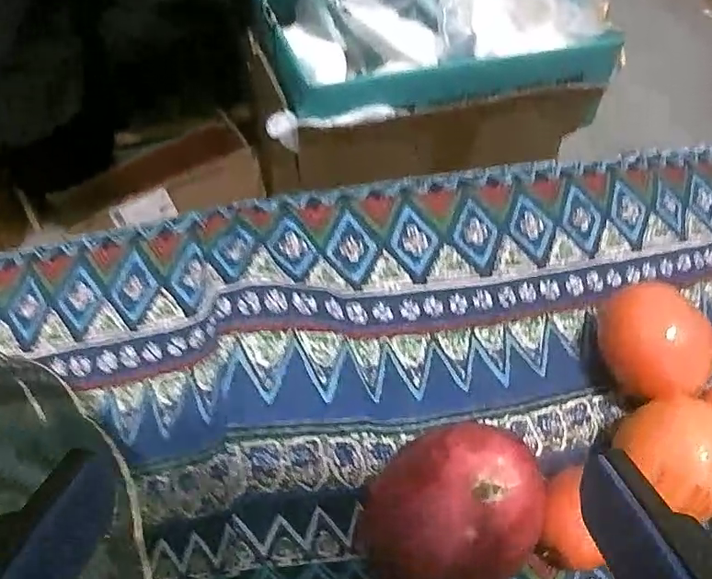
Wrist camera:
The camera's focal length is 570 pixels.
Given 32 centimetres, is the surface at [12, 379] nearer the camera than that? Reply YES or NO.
YES.
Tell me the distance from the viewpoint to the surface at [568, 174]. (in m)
0.334 metres.
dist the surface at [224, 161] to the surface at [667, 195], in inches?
19.7 inches.
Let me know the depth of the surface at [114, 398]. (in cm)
27.1 centimetres.
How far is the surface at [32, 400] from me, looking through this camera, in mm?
233 millimetres.
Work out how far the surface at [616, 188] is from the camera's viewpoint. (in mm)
330 millimetres.
